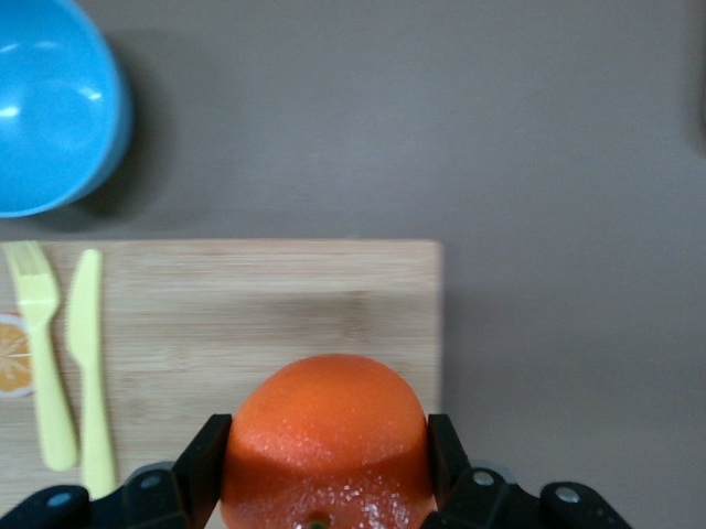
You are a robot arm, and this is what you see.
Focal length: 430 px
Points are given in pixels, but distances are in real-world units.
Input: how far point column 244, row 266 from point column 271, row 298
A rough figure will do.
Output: 3 cm.
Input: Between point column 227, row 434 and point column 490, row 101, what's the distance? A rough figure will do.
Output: 27 cm.
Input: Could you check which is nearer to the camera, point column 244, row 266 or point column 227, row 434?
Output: Point column 227, row 434.
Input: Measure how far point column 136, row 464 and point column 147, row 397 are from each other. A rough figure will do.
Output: 5 cm.
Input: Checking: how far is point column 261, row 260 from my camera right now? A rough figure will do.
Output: 29 cm.
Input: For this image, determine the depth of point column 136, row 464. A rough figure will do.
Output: 30 cm.
